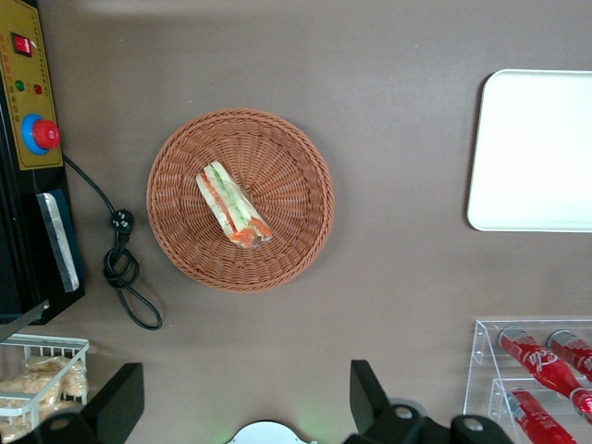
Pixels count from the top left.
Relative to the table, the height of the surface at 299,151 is 4 cm.
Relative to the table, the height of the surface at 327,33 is 0 cm.
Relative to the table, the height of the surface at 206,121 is 4 cm.
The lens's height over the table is 62 cm.
